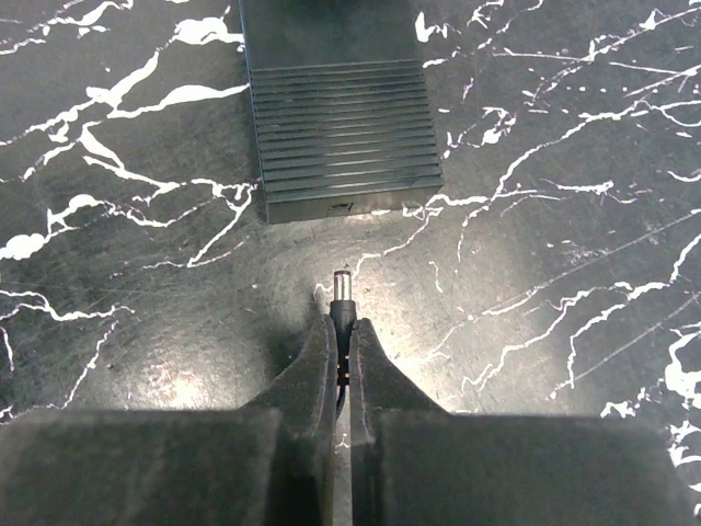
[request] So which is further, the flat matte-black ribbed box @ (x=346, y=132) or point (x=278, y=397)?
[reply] The flat matte-black ribbed box @ (x=346, y=132) is deeper.
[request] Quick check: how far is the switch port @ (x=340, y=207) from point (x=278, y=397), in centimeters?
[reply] That's roughly 11.0 centimeters.
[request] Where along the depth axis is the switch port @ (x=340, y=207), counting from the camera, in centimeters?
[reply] 18.4 centimeters or so.
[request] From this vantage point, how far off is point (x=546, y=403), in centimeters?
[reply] About 19.6 centimeters from the camera.
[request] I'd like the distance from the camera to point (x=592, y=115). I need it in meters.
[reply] Its depth is about 0.217 meters.
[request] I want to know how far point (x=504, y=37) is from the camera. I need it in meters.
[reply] It's about 0.217 meters away.
